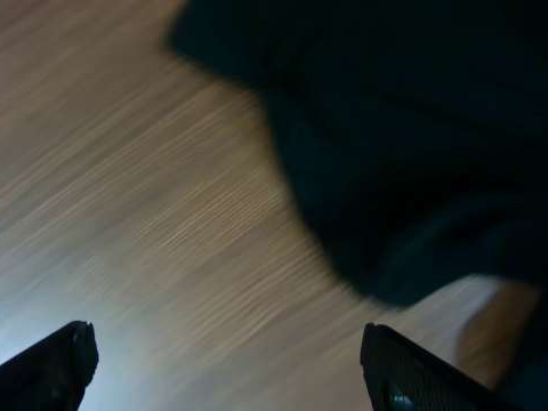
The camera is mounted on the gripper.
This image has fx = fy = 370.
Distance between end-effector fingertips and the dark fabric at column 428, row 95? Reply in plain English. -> The dark fabric at column 428, row 95 is 19 cm away.
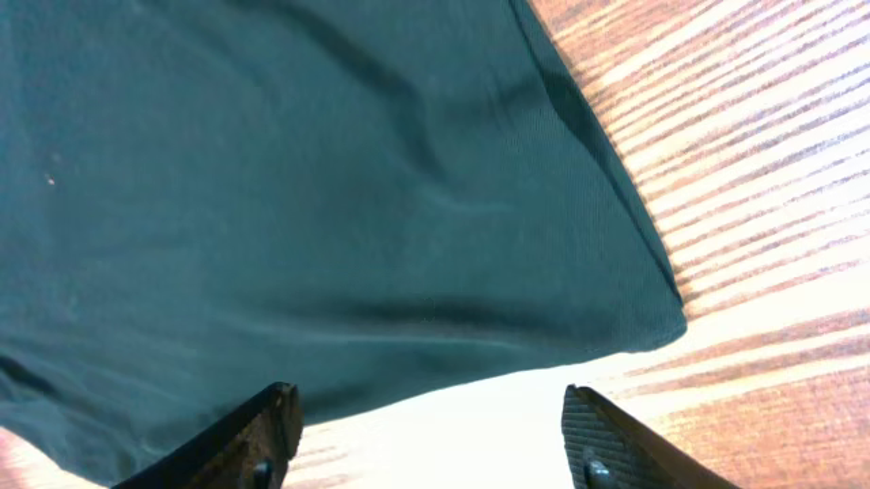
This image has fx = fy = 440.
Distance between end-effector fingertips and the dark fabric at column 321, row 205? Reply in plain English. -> The dark fabric at column 321, row 205 is 15 cm away.
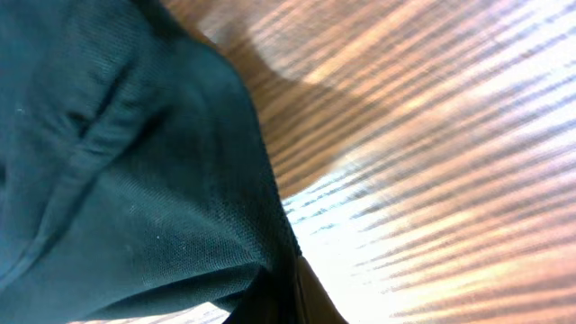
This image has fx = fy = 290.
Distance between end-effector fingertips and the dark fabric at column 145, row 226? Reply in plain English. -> The dark fabric at column 145, row 226 is 8 cm away.
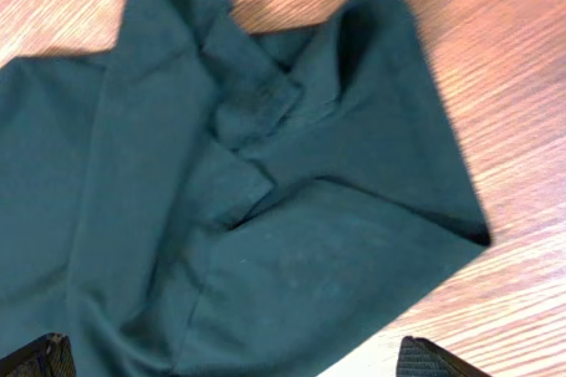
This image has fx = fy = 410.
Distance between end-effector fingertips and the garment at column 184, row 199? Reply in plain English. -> The garment at column 184, row 199 is 22 cm away.
